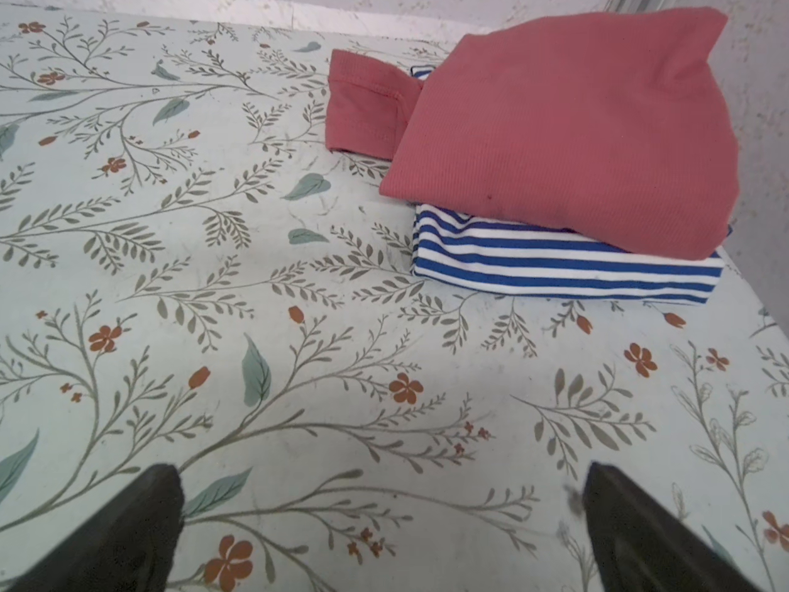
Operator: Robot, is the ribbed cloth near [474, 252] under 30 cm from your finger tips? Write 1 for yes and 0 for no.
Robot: 1
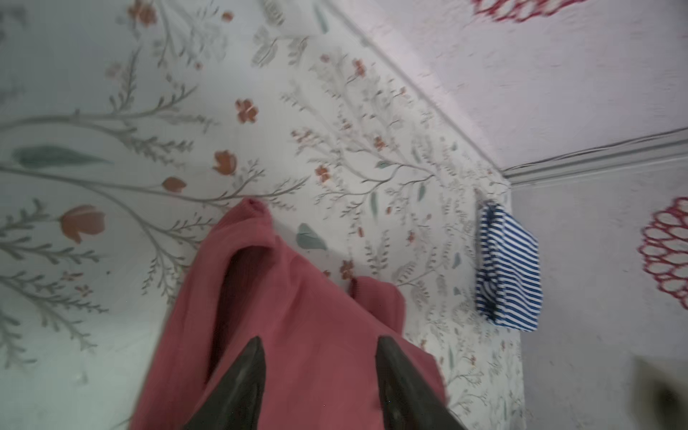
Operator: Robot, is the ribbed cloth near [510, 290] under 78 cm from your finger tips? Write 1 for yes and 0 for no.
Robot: 1
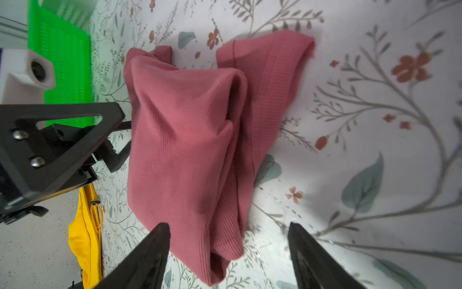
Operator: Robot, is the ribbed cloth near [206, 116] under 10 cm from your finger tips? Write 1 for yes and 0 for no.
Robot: 1
